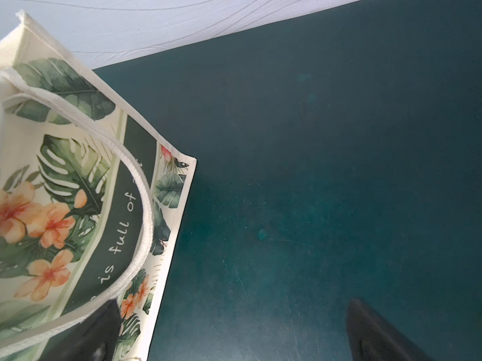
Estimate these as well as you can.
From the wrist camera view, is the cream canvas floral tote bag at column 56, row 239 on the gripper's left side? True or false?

true

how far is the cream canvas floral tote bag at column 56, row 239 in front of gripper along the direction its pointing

3.7in

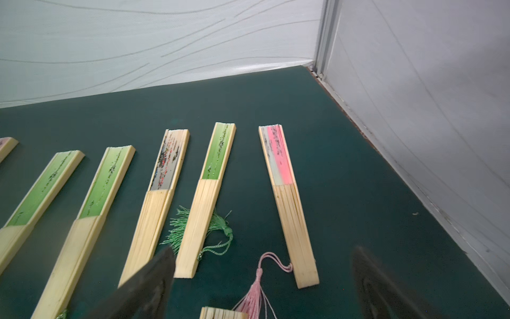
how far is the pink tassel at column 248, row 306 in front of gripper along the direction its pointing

1.1in

